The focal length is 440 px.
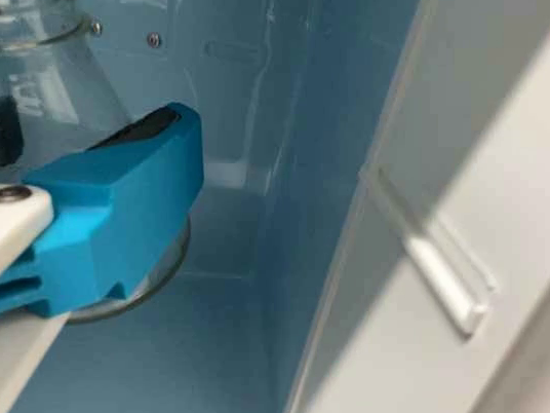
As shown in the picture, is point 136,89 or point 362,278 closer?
point 362,278

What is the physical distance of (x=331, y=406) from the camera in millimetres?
180

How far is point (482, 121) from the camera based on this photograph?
105 mm

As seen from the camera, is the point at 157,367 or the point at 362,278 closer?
the point at 362,278

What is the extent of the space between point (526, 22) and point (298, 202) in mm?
169

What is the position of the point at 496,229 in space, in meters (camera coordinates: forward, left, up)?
(0.099, -0.049, -0.005)

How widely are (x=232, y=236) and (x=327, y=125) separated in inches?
4.96

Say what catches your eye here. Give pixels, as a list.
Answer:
- flask [34, 42]

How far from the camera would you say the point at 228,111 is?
0.902 feet

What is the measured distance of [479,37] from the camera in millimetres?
109

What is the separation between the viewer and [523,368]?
0.310ft

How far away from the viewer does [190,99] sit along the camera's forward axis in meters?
0.269

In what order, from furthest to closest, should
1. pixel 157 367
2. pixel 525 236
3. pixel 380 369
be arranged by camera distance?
1. pixel 157 367
2. pixel 380 369
3. pixel 525 236

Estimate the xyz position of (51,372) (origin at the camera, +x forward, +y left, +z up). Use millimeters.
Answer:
(229, 109, -81)

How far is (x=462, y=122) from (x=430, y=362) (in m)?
0.064

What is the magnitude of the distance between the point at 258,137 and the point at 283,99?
0.096ft

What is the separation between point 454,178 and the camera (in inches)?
4.49

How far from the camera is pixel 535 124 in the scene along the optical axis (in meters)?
0.090
